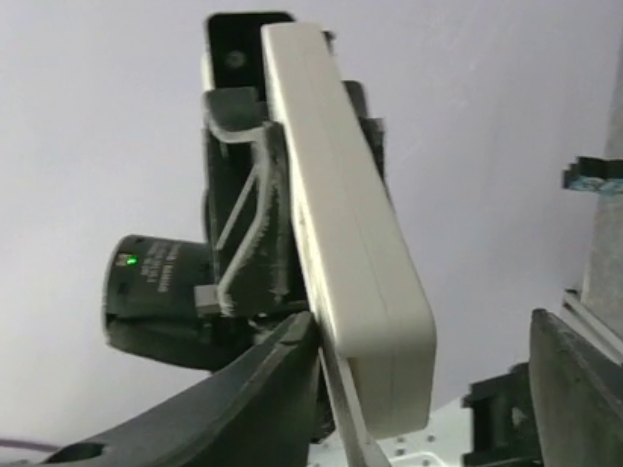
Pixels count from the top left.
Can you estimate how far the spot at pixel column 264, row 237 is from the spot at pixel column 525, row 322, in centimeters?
61.9
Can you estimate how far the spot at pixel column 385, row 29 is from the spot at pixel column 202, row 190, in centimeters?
27.4
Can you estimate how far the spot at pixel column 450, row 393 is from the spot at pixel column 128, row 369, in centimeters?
38.9
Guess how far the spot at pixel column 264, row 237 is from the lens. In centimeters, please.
20.6
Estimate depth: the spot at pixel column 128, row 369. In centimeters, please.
82.8
